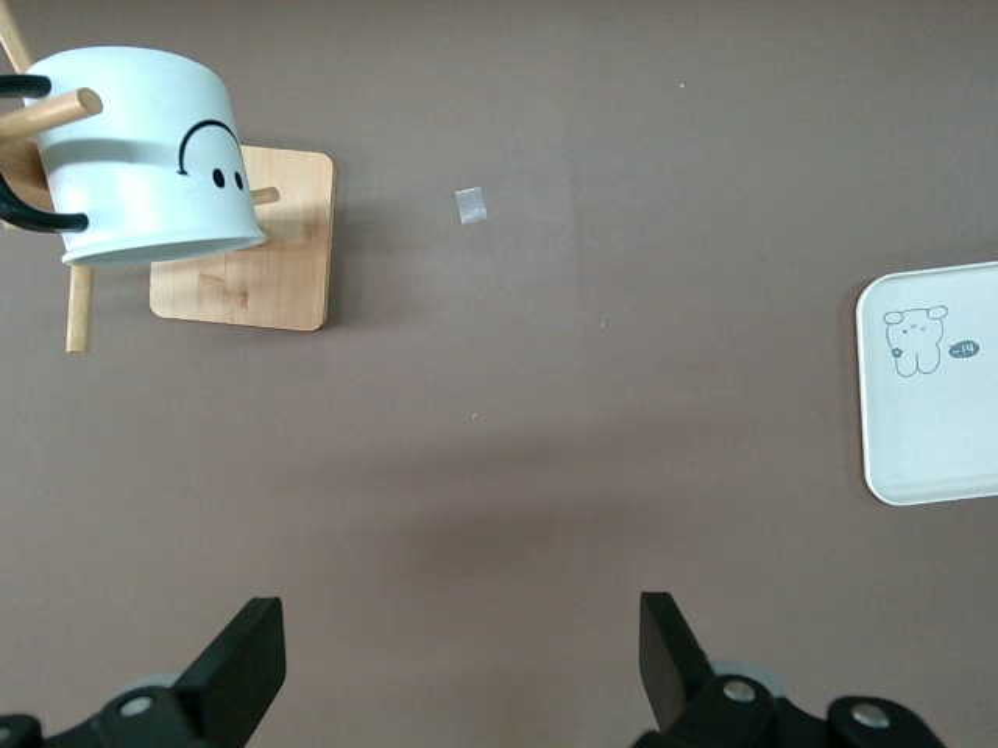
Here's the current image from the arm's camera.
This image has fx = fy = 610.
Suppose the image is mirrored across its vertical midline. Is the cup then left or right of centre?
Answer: Right.
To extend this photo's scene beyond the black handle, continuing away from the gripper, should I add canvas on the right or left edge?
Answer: Left.
